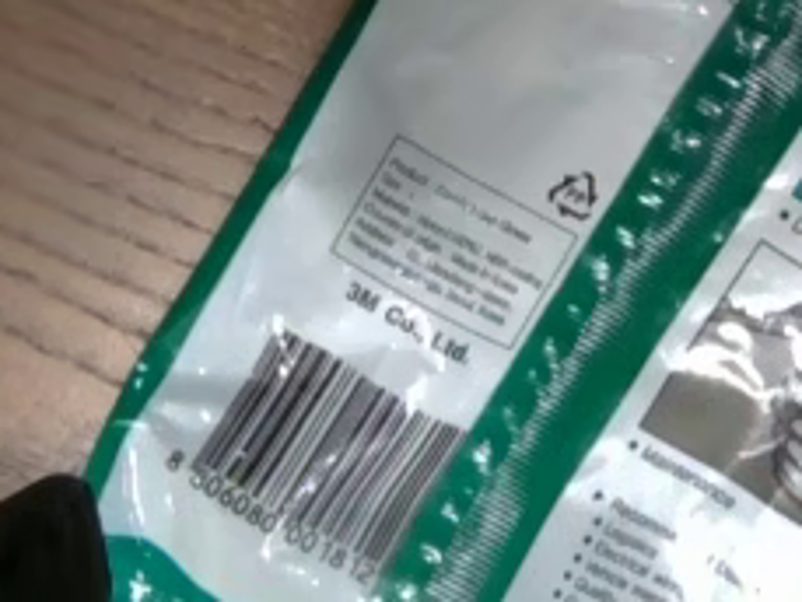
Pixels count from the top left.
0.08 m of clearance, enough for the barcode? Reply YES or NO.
YES

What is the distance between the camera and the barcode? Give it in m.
0.191 m or so.

